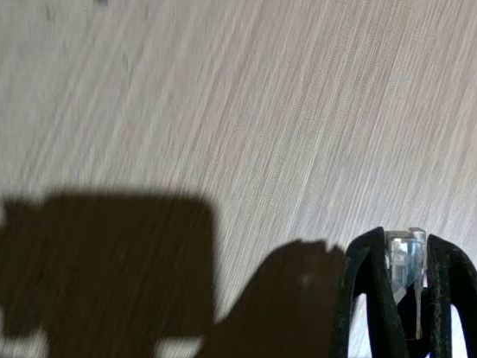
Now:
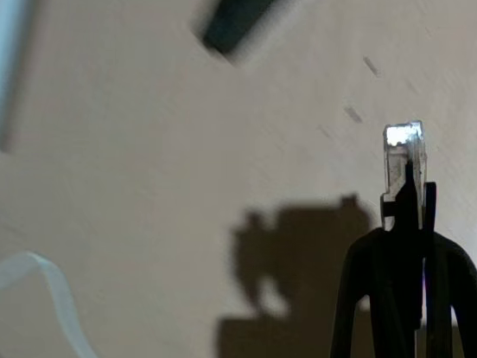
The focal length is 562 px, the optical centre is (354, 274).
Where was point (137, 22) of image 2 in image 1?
out of view
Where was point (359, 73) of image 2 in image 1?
out of view
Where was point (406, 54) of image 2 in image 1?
out of view
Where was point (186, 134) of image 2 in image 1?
out of view
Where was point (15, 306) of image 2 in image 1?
out of view
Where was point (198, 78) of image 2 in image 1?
out of view
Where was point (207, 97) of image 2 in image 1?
out of view
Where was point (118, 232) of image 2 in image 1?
out of view
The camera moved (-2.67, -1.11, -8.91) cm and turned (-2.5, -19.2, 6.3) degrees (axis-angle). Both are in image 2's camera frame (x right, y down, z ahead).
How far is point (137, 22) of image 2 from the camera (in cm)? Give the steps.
Same point in image 1: out of view, so can't triangulate
Depth ~ 32.1 cm
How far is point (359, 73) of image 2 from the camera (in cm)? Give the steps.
Same point in image 1: out of view, so can't triangulate
Depth ~ 28.9 cm
